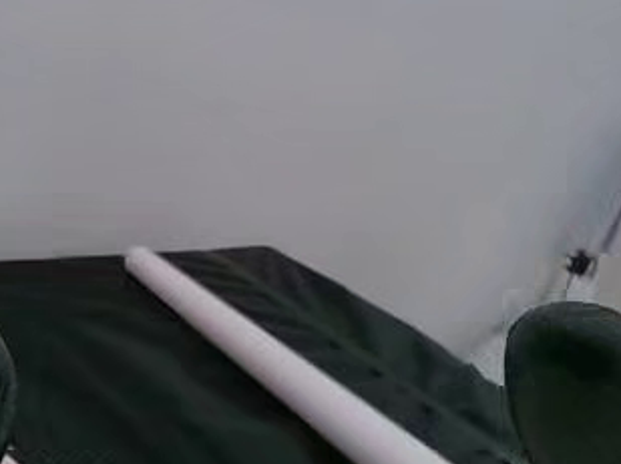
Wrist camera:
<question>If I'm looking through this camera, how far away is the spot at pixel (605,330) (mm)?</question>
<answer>Maybe 91 mm.</answer>
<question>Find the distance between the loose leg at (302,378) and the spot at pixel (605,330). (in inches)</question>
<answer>Around 17.7 in.</answer>
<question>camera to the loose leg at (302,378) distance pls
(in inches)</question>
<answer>20.9 in from the camera.</answer>
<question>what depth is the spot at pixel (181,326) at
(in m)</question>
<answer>I'd estimate 0.639 m.</answer>
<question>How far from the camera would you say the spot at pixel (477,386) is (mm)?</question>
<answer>Approximately 721 mm.</answer>
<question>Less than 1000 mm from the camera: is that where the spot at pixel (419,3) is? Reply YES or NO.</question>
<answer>YES</answer>
